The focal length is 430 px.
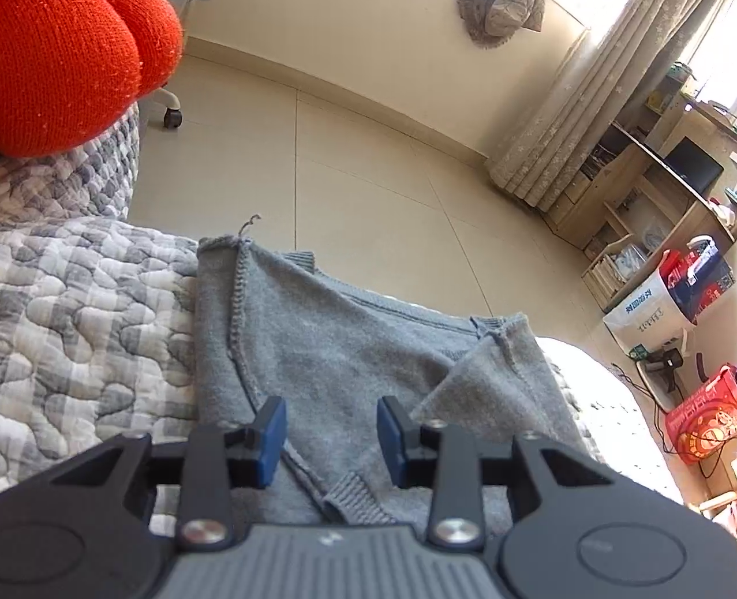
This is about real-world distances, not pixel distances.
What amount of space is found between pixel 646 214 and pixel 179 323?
2.392 meters

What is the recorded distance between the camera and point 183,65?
1497 millimetres

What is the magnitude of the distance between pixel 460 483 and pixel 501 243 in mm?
1696

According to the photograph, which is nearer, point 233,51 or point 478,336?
point 478,336

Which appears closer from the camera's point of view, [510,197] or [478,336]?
[478,336]

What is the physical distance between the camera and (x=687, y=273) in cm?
135.9

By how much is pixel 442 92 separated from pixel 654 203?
49.78 inches

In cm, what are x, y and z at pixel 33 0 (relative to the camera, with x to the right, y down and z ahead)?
(-20.7, -19.4, 15.9)

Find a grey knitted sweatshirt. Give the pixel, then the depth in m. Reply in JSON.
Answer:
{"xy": [336, 359], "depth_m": 0.222}

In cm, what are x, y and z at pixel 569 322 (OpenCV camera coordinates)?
(76.8, 8.4, 151.2)

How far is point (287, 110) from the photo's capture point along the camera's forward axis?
1.595 m

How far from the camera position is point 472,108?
6.680ft

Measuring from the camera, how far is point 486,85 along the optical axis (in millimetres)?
1948

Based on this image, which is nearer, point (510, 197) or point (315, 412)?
point (315, 412)

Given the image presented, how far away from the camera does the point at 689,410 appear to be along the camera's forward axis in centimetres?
127.7

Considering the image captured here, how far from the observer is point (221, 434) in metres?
0.094

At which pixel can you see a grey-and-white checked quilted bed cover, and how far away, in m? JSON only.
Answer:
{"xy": [30, 330], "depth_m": 0.147}

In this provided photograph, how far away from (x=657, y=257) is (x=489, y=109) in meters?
1.120

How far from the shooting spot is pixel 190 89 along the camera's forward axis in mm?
1352
